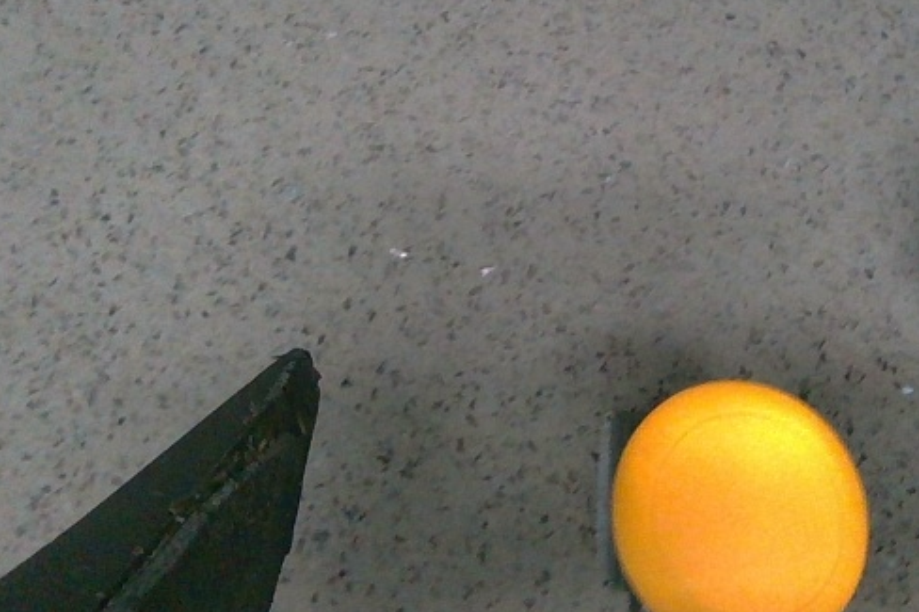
Teleop check: in the wrist view, should I jog up or down to line up with the yellow button, and how far? Measure in cm.
Down: 2.0 centimetres
Give the horizontal offset in the image from the fingertips to the yellow button. Measure in cm.
Right: 1.8 centimetres
